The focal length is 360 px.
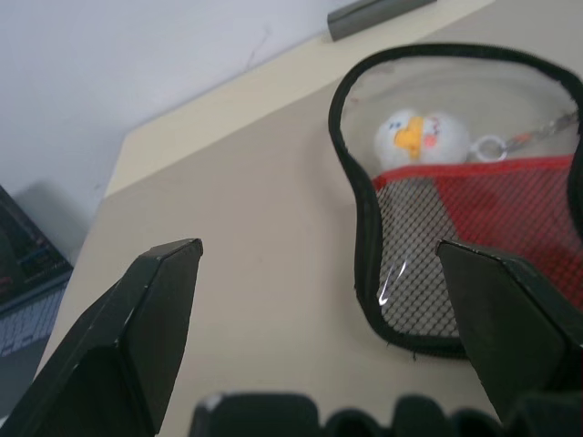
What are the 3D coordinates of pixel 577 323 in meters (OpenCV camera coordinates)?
(0.050, 0.018, 0.062)

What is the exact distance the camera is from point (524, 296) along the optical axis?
0.07 m

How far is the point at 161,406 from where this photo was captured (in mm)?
71

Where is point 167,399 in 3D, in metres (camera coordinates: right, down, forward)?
(-0.025, 0.037, 0.074)

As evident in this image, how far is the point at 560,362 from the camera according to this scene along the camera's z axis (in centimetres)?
6.0

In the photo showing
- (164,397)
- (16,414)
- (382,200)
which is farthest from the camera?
(382,200)

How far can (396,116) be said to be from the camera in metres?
0.25

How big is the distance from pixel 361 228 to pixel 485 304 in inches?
4.82

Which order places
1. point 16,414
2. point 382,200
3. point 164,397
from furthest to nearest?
1. point 382,200
2. point 164,397
3. point 16,414

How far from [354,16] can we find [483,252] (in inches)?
20.04

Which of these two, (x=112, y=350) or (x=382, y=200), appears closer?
(x=112, y=350)

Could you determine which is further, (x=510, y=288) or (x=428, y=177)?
(x=428, y=177)

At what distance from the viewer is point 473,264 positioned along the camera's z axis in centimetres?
8.5

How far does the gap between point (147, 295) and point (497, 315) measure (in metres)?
0.07

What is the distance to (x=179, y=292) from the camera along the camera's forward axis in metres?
0.08

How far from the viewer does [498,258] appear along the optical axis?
0.253ft

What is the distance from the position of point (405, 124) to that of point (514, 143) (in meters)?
0.07

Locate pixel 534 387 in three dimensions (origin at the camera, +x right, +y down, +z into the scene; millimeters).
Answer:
(44, 30, 65)

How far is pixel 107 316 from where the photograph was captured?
62mm

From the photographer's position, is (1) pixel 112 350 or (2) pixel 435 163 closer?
(1) pixel 112 350

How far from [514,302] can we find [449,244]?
0.03m

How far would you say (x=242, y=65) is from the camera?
0.60 m

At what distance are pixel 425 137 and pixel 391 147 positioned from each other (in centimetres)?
2.3
